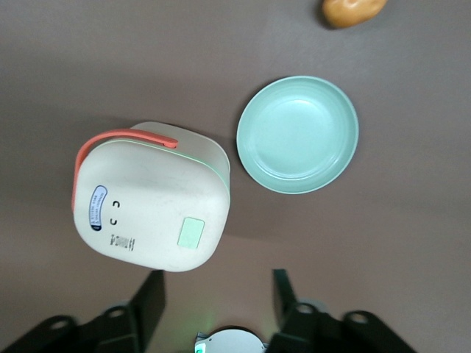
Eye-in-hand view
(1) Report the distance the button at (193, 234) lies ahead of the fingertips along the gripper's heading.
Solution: It's 192 mm.
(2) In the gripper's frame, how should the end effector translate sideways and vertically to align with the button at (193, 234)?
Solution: Go 48 mm to the left and 42 mm down.
